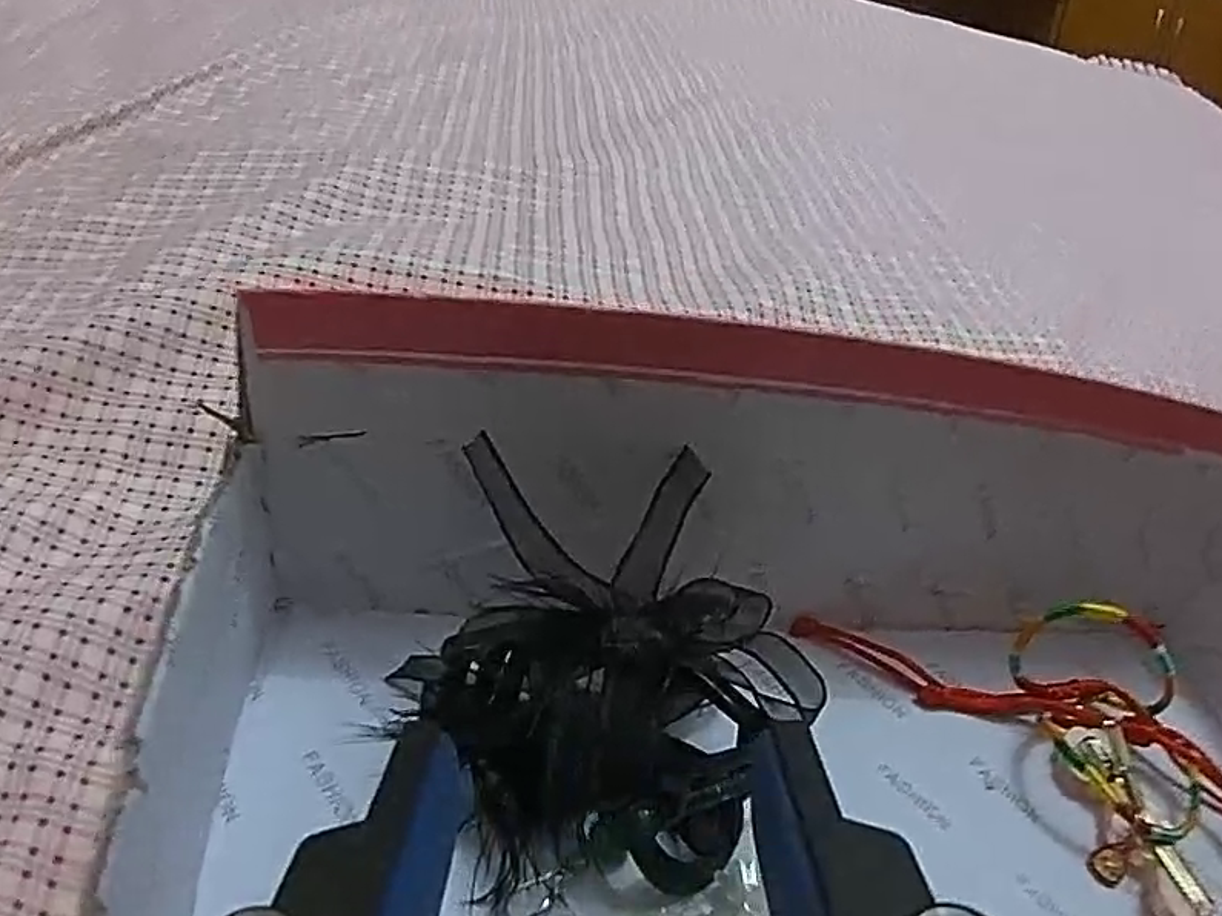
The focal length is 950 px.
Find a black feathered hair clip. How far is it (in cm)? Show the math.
Location: (563, 690)
Opposite edges: (535, 515), (692, 892)
Size in the image = sqrt((692 - 535)^2 + (892 - 515)^2) = 408 px
Actual size ≈ 8.3 cm
Depth = focal length * actual size / size in the image = 950 * 8.3 / 408 = 19.3 cm
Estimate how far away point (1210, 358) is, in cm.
39.5
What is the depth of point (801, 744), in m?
0.11
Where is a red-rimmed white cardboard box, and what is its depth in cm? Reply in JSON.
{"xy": [913, 495], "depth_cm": 21.9}
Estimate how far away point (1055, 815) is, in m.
0.20
